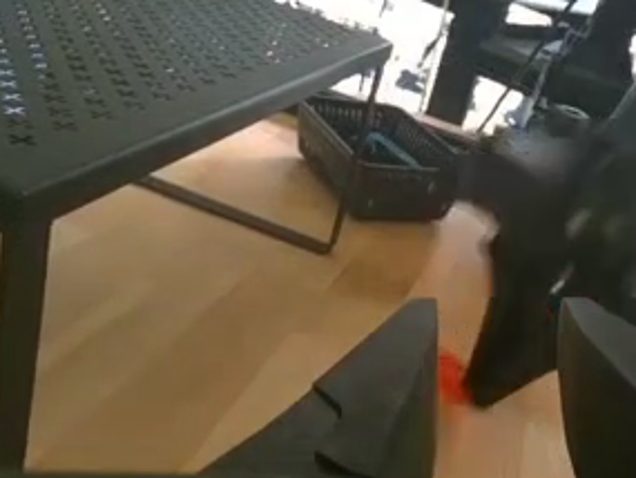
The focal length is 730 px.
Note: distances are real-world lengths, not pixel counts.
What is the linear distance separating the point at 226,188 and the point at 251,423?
259 mm

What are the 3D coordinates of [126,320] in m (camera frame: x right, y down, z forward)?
(-0.100, 0.043, 0.406)

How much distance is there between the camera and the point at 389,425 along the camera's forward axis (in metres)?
0.07

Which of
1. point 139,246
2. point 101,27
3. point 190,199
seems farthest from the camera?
point 190,199

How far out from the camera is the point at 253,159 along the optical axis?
0.64 m

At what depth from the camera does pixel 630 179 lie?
28.3cm

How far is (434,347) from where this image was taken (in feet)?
0.29

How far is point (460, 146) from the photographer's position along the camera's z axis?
77.4 centimetres

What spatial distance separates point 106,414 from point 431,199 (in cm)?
33.2

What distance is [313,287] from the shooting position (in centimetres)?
47.7

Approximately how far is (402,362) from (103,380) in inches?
11.96

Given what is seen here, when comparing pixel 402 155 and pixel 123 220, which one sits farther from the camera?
pixel 402 155

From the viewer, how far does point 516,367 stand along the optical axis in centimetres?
34.8

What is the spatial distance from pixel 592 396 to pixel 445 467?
0.28 meters

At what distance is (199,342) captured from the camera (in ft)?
1.31

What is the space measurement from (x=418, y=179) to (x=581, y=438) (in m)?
0.49

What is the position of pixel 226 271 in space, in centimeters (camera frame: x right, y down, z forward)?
(-5.5, 2.0, 47.1)

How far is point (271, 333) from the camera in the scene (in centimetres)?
42.2

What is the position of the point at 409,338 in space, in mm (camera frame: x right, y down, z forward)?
(11, 12, 89)

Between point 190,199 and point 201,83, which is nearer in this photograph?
point 201,83

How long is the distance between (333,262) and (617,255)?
24.7 cm

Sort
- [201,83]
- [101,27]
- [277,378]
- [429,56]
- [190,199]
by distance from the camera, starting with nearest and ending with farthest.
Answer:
[201,83] → [101,27] → [277,378] → [190,199] → [429,56]

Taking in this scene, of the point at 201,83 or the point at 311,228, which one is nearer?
the point at 201,83
